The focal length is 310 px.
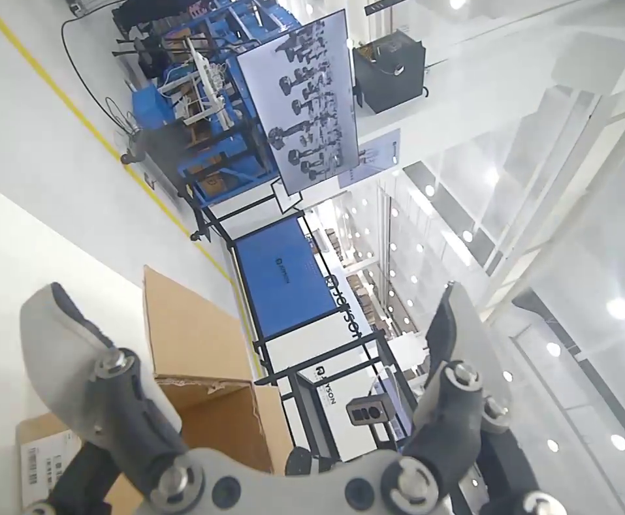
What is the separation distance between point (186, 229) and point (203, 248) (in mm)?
322

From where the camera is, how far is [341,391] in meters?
3.131

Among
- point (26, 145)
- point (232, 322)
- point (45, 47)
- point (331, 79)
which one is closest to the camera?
point (232, 322)

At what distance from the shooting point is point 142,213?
7.149 ft

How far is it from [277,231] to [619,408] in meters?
7.742

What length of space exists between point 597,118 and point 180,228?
20.142 feet

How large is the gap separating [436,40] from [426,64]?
1.442 ft

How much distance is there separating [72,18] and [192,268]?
2.173m

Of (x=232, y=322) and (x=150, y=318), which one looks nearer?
(x=150, y=318)

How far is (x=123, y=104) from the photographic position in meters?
2.653

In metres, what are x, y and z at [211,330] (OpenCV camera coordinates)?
(-0.150, 0.109, 0.455)

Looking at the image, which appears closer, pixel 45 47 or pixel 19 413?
pixel 19 413

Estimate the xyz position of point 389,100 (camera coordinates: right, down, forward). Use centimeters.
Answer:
(88.0, -179.1, 366.3)

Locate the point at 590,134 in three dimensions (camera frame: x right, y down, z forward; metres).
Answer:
(4.375, -1.944, 4.939)

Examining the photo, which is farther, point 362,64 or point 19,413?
point 362,64

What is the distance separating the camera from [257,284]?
3788mm

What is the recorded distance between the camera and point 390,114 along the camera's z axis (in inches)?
146.52

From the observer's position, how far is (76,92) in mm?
1912

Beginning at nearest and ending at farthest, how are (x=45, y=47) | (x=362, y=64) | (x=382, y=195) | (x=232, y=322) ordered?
(x=232, y=322) < (x=45, y=47) < (x=362, y=64) < (x=382, y=195)

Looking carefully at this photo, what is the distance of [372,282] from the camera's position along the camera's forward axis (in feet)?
26.972

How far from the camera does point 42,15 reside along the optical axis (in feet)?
6.040

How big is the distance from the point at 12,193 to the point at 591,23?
18.714 feet

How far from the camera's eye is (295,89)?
2448 millimetres
